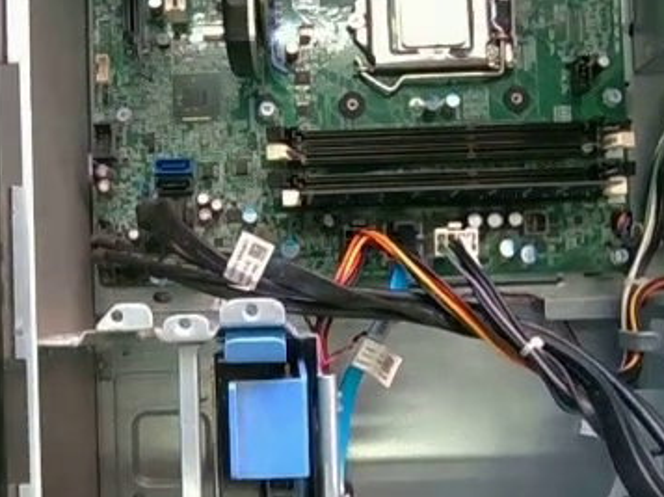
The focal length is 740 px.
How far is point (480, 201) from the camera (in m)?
0.333
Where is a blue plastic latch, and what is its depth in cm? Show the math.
Pixel: (266, 410)
Edge pixels: (267, 381), (270, 480)
Size in pixels = √((270 − 267)² + (480 − 381)²) = 99 px
Physical size ≈ 2.6 cm
Distance from the camera = focal length × physical size / size in pixels = 740 × 2.6 / 99 = 19.4 cm
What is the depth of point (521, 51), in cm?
33.7
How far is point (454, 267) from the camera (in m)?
0.329
